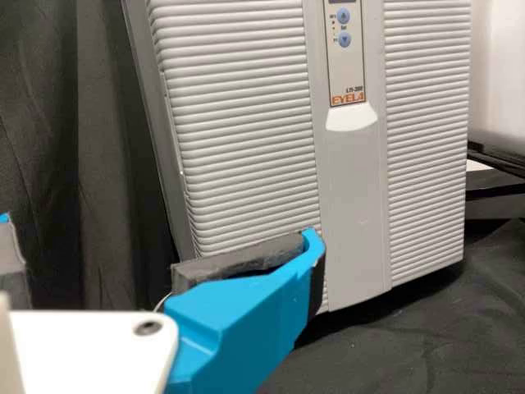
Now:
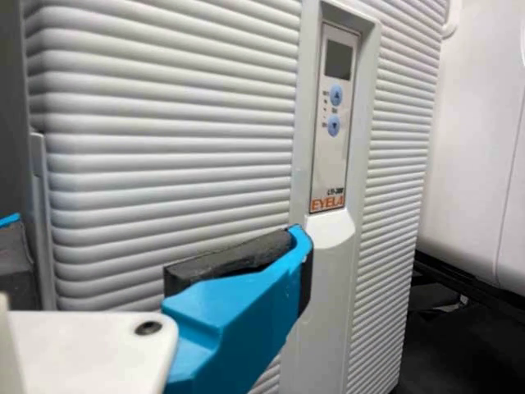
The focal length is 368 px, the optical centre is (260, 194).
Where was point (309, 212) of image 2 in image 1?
[330, 106]
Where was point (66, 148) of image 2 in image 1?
[168, 77]
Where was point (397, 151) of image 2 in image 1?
[422, 51]
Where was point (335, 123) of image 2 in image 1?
[345, 37]
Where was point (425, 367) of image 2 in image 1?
[502, 253]
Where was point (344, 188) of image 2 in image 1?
[363, 86]
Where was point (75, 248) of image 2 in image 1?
[179, 126]
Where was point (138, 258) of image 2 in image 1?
[211, 133]
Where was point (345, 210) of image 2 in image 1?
[367, 103]
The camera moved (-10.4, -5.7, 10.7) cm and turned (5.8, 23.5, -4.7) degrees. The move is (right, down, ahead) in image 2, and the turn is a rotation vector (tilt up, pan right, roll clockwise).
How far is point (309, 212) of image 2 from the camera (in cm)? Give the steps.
In image 1: (330, 106)
Lens distortion: small
With the camera's turn undone = (330, 106) rotated by (-5.8, -23.5, 4.7) degrees = (182, 144)
Disparity in x = 182 − 309 = -127 px
Pixels from centre = 182 − 260 = -78 px
Depth = (focal length × move right − pixels from centre × move ahead) / disparity = (368 × (-10.4) − (-78) × 10.7) / (-127) = (-3827.2 − (-834.6)) / (-127) = -2992.6 / (-127) = 23.6 cm
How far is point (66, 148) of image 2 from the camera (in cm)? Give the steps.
In image 1: (168, 77)
Lens distortion: small
With the camera's turn undone = (168, 77) rotated by (-5.8, -23.5, 4.7) degrees = (-5, 82)
Disparity in x = -5 − 66 = -71 px
Pixels from centre = -5 − 260 = -265 px
Depth = (focal length × move right − pixels from centre × move ahead) / disparity = (368 × (-10.4) − (-265) × 10.7) / (-71) = (-3827.2 − (-2835.5)) / (-71) = -991.7 / (-71) = 14.0 cm
